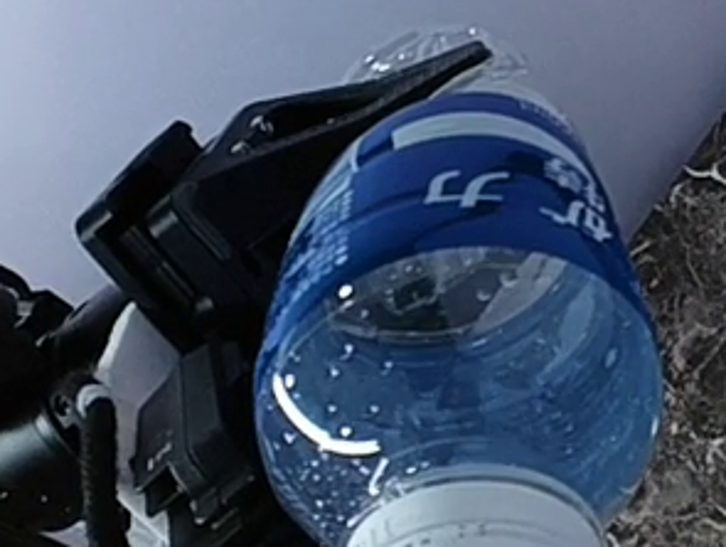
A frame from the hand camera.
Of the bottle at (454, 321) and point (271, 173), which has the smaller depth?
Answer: the bottle at (454, 321)
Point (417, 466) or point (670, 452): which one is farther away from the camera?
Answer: point (670, 452)
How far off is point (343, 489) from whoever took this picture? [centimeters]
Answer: about 11.1cm
